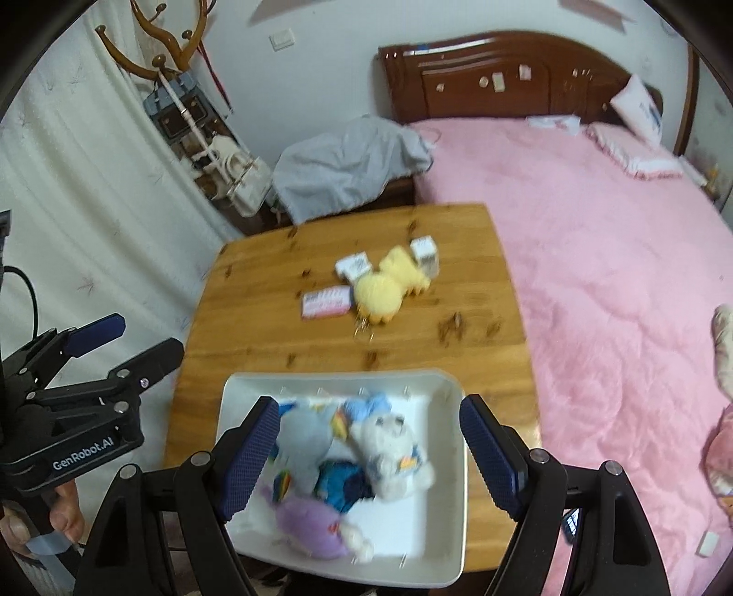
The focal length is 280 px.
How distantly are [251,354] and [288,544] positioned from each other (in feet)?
1.168

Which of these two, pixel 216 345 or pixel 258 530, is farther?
pixel 216 345

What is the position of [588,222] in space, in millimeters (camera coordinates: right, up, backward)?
(681, 308, -651)

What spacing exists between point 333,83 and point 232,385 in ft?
3.904

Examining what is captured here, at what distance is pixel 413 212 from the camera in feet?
1.999

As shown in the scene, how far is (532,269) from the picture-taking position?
619 mm

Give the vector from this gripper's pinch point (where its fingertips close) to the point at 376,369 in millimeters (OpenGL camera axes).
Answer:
(8, -42, -321)

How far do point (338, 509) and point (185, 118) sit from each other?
3.604ft

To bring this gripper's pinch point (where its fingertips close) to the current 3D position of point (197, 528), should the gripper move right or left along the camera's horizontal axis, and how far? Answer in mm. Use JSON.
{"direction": "left", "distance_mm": 46}

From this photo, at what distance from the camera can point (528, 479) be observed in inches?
2.75

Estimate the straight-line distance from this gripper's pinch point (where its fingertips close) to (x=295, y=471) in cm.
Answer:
28.5

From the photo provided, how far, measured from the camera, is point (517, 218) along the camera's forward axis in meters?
0.714

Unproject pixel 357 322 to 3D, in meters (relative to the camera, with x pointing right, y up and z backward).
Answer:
(-0.024, -0.005, -0.499)

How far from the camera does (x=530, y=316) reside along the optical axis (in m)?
0.560

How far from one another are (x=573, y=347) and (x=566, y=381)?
8.0 cm

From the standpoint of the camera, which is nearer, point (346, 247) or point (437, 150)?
point (346, 247)

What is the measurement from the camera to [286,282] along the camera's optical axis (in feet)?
1.901

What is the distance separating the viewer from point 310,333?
510 mm

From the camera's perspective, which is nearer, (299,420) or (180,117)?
(299,420)

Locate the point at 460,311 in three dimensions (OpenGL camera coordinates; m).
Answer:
(0.151, 0.016, -0.464)

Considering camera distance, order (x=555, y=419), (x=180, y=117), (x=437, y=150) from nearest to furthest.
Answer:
(x=555, y=419) < (x=180, y=117) < (x=437, y=150)

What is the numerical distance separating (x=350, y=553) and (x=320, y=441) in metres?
0.164

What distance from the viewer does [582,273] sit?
577 mm

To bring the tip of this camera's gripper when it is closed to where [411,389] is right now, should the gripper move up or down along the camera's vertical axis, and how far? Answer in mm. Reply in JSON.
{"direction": "down", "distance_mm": 63}

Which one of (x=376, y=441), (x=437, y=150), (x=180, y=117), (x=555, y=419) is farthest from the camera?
(x=437, y=150)

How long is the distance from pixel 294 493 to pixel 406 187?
0.971 m

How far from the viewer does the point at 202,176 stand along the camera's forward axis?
81.7 centimetres
